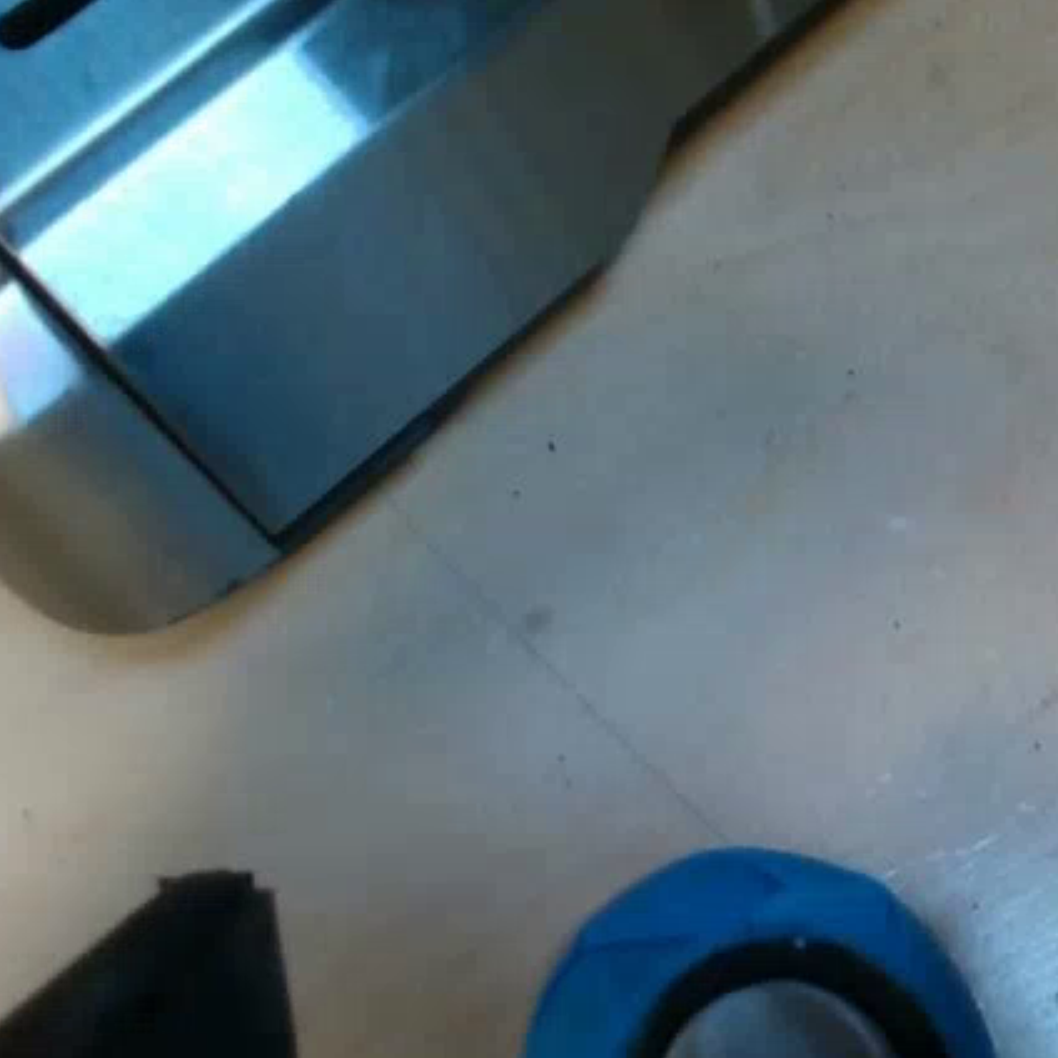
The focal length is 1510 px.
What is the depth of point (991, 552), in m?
0.187
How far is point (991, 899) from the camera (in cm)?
17.5
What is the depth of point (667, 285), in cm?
19.7
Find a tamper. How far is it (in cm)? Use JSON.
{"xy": [759, 1044], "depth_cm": 10.4}
